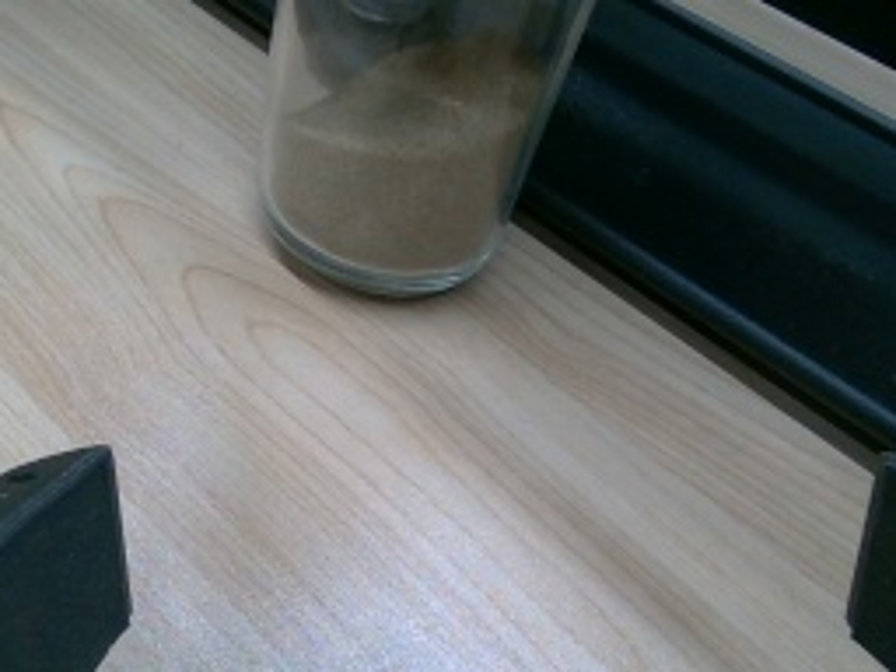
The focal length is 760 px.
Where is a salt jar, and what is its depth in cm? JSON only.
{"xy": [411, 78], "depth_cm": 13.9}
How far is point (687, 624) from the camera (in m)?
0.140
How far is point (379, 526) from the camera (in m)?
0.137
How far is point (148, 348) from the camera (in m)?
0.151
